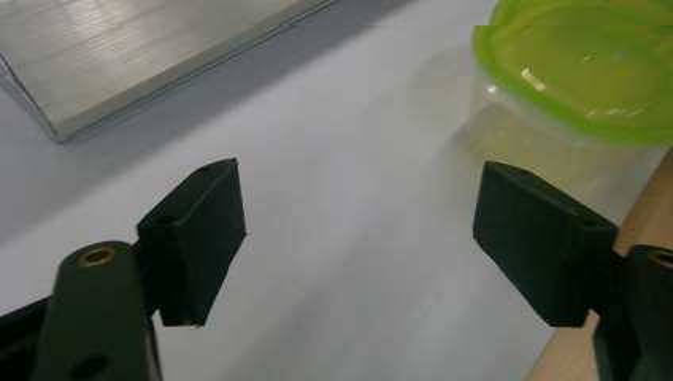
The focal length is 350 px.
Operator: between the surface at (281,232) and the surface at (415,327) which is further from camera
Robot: The surface at (281,232) is farther.
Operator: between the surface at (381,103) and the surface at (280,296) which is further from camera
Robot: The surface at (381,103) is farther.
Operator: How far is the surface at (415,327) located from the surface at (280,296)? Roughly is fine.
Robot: They're about 6 cm apart.
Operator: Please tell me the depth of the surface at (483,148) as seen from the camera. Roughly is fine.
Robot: About 20 cm from the camera.
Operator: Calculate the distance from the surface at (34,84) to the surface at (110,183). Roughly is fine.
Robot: Approximately 9 cm.
